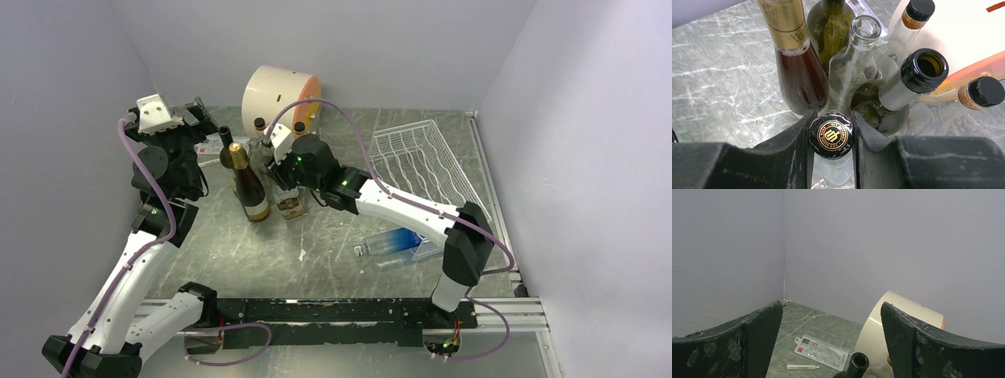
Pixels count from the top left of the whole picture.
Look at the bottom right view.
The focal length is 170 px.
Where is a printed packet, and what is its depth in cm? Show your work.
Pixel: (821, 349)
Edge pixels: (795, 341), (846, 361)
Size in pixels = sqrt((846 - 795)^2 + (361 - 341)^2) = 55 px
True size ≈ 19.0 cm
Distance from the camera = focal length * true size / size in pixels = 170 * 19.0 / 55 = 58.7 cm
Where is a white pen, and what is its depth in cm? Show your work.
Pixel: (803, 367)
Edge pixels: (785, 367), (820, 367)
Size in pixels = 820 - 785 = 35 px
True size ≈ 11.1 cm
Distance from the camera = focal length * true size / size in pixels = 170 * 11.1 / 35 = 53.9 cm
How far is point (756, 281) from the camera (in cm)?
54.1
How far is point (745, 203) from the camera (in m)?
0.412
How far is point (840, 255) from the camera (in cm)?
61.5
